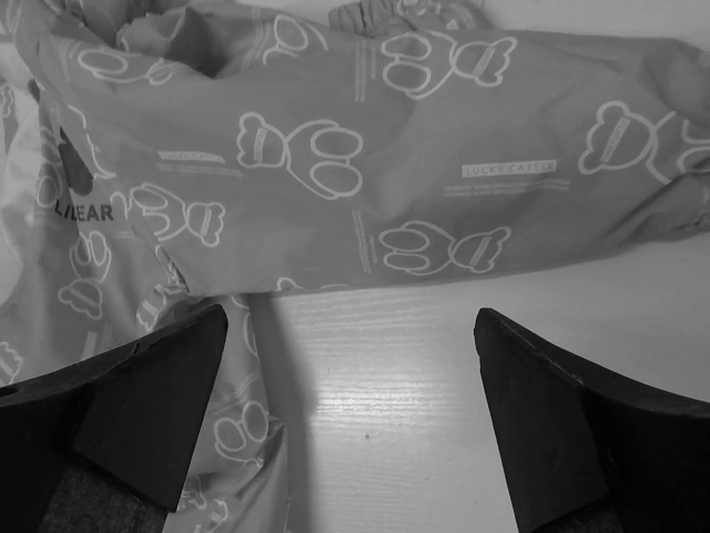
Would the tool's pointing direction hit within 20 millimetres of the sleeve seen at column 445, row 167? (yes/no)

No.

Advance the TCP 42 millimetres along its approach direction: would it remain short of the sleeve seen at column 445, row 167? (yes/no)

Yes.

